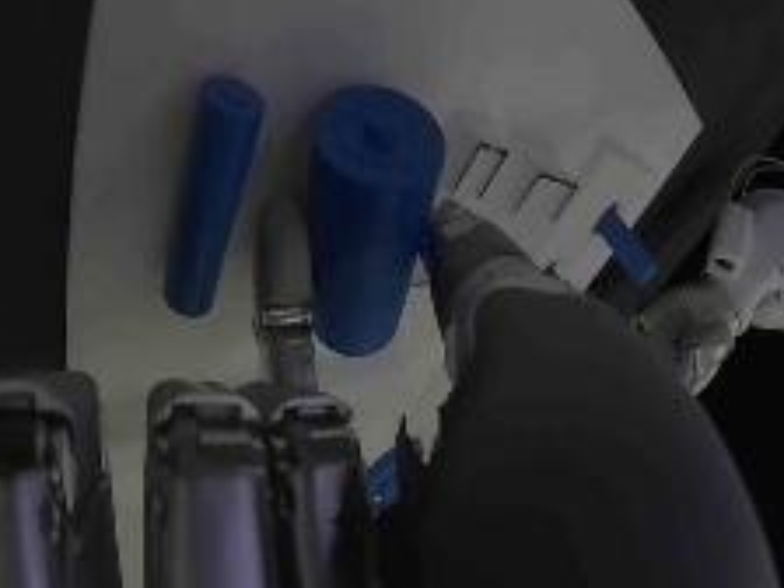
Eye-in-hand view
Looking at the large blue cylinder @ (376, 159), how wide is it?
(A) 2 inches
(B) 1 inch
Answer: B
